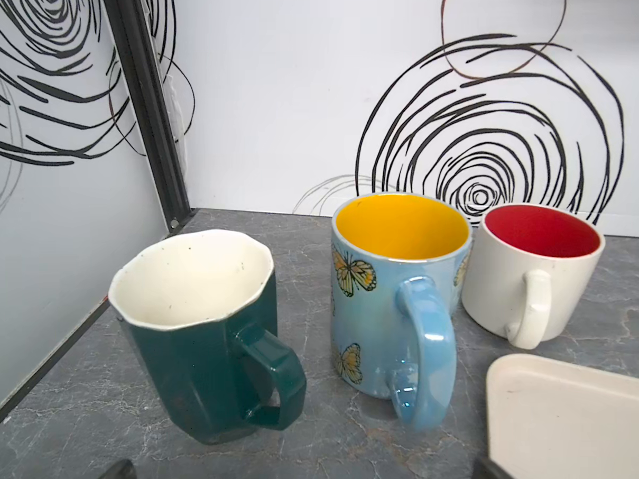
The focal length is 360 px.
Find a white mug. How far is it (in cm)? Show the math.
Position in the image: (558, 241)
Edge pixels: (493, 332), (555, 209)
Size in the image = √((555 − 493)² + (332 − 209)²) = 138 px
Physical size ≈ 11.1 cm
Distance from the camera = focal length × physical size ÷ size in the image = 360 × 11.1 ÷ 138 = 29.0 cm
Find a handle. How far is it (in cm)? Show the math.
Position in the image: (526, 331)
Edge pixels: (519, 348), (545, 272)
Size in the image = √((545 − 519)² + (348 − 272)²) = 80 px
Physical size ≈ 5.4 cm
Distance from the camera = focal length × physical size ÷ size in the image = 360 × 5.4 ÷ 80 = 24.3 cm
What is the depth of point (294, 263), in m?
0.397
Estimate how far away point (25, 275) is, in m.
0.335
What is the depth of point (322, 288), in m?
0.362
